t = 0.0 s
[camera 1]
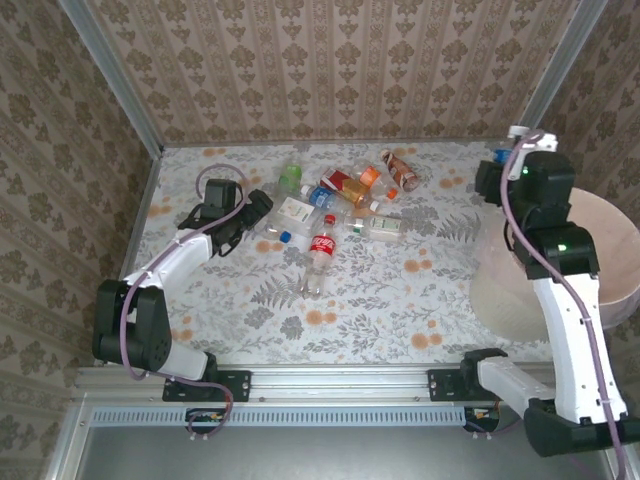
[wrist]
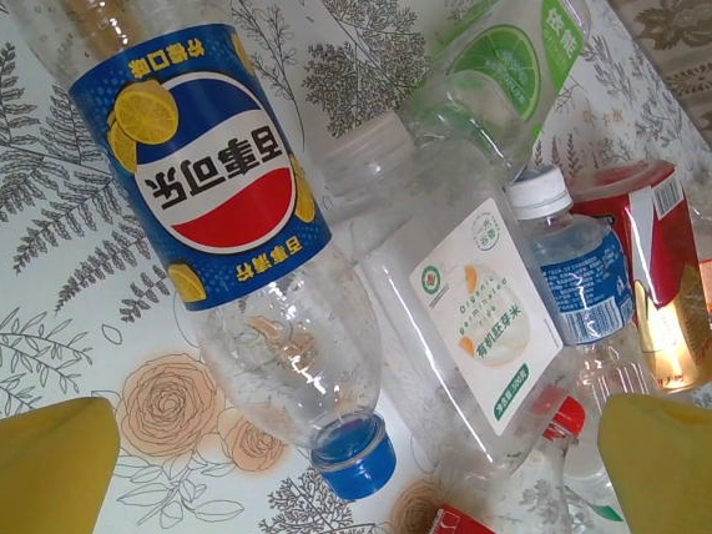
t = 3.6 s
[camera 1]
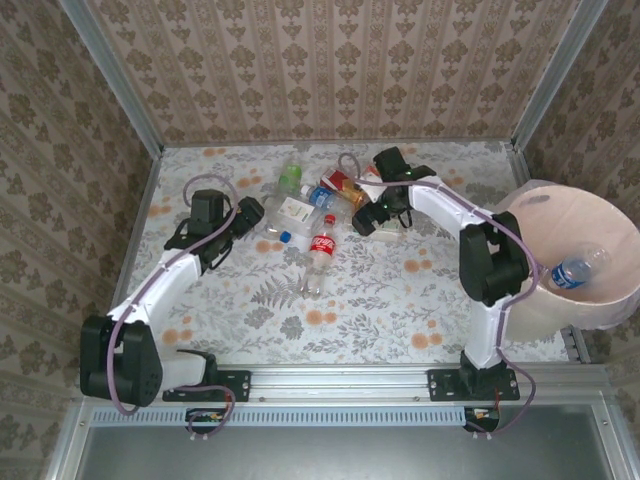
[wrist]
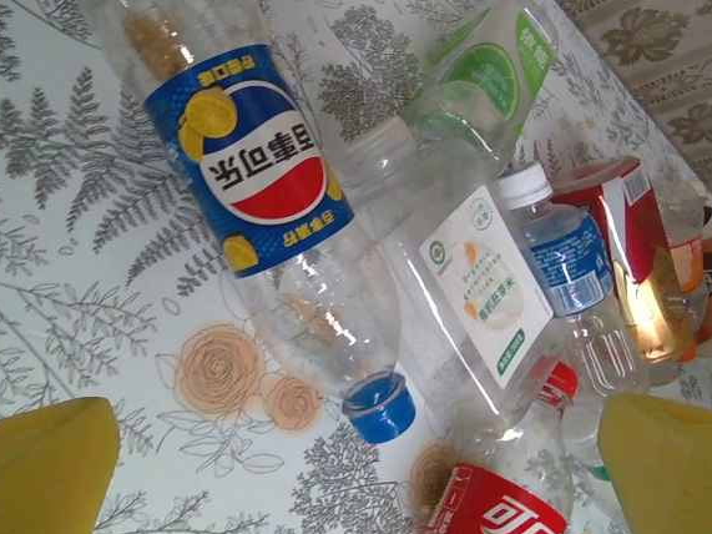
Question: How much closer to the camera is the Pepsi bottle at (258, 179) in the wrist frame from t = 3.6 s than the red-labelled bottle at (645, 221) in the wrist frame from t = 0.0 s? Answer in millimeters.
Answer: 94 mm

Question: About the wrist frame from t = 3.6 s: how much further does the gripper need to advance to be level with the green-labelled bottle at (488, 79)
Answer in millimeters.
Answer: 203 mm

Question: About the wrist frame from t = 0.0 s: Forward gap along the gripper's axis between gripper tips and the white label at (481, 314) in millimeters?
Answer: 106 mm

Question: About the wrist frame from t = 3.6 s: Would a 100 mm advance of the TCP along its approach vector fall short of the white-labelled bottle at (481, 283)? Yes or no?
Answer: Yes

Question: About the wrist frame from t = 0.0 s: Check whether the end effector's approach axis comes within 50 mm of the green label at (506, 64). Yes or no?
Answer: No

